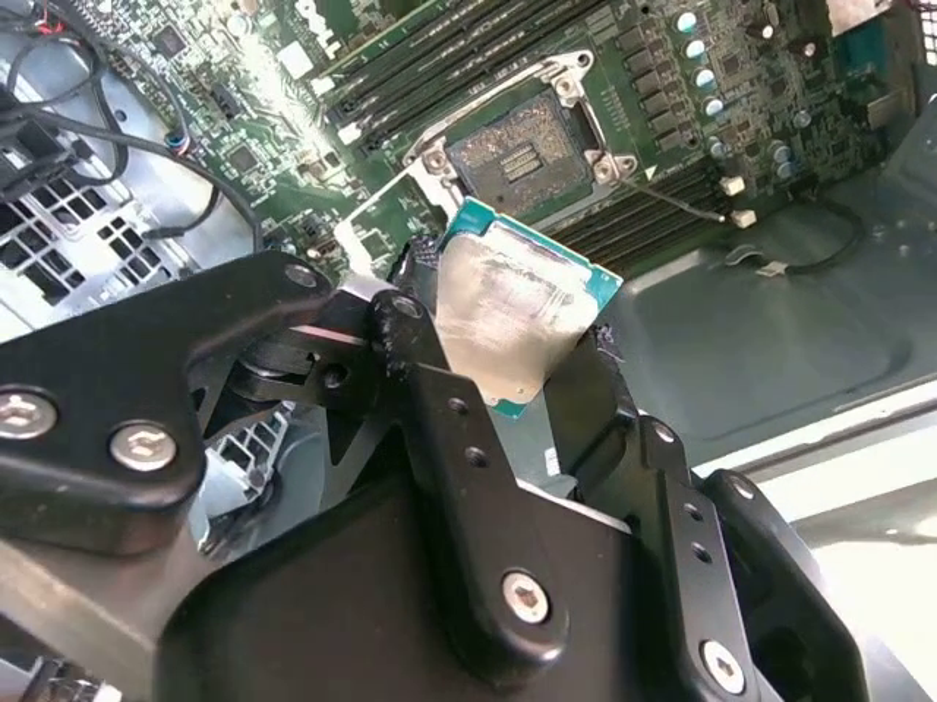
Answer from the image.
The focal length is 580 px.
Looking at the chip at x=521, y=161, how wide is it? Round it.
6 cm
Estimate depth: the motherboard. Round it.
28 cm
